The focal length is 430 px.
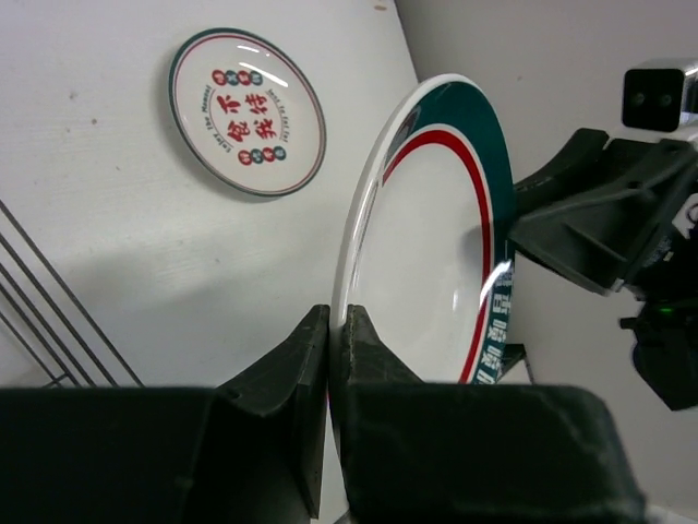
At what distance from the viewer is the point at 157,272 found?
1.337 ft

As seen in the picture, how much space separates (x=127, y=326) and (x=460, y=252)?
0.303m

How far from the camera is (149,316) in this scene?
0.398 meters

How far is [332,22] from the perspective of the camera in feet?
2.041

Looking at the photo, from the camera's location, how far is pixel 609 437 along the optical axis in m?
0.034

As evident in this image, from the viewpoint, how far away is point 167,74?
444 millimetres

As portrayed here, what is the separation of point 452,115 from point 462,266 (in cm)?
9.9

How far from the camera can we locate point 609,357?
712 mm

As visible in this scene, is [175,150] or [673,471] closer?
[175,150]

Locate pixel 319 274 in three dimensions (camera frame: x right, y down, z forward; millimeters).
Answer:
(-41, 8, 535)

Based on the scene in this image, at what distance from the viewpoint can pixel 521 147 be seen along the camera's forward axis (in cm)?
71.5

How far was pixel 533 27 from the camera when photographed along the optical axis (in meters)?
0.651

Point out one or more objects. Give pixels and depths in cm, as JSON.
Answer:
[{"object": "plate", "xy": [436, 240], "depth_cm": 23.6}]

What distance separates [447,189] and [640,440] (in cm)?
72.9

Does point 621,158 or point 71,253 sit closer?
point 621,158

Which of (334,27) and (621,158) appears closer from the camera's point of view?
(621,158)

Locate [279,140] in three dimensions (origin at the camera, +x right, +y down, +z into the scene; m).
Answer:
(-0.089, -0.156, 0.522)

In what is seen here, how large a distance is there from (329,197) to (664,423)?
64.3 cm
